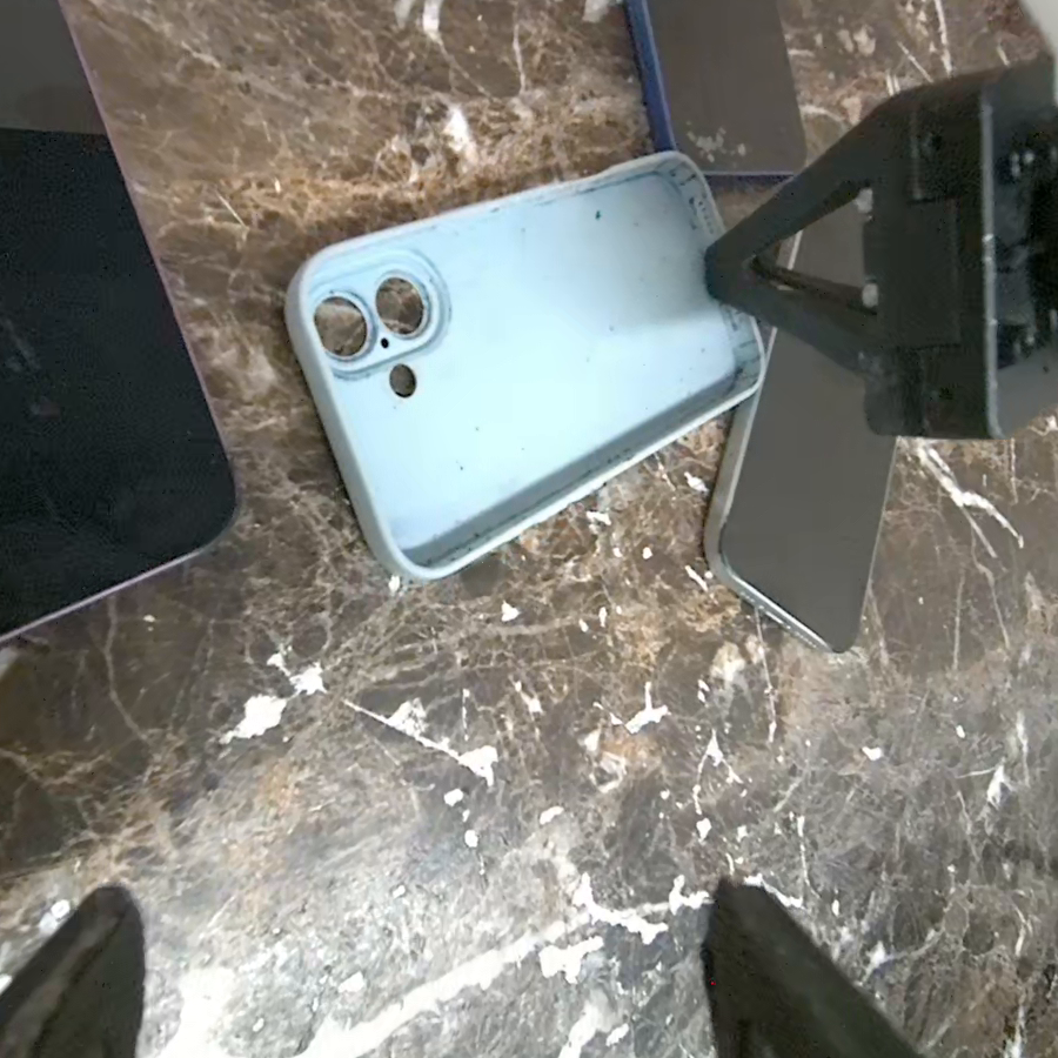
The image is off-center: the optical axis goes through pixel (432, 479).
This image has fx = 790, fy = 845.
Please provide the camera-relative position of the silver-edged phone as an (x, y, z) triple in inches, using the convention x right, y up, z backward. [4.8, -0.2, -10.0]
